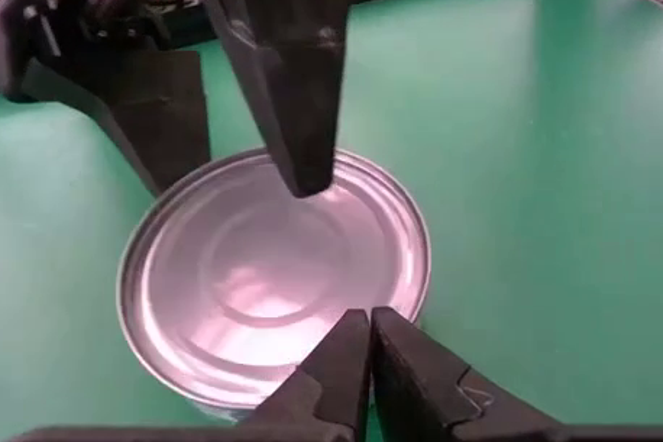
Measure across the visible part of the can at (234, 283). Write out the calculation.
True span ≈ 7.8 cm
Endpoints: (128, 343), (402, 189)
Apparent span = √((402 − 128)² + (343 − 189)²) = 314 px
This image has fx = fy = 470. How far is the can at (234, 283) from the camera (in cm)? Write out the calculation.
Depth = focal length × true span / apparent span = 470 × 7.8 / 314 = 11.7 cm
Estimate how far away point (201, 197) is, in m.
0.130
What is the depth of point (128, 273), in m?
0.117
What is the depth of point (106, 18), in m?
0.150
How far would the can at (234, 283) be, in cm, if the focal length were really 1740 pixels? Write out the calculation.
Depth = focal length × true span / apparent span = 1740 × 7.8 / 314 = 43.2 cm
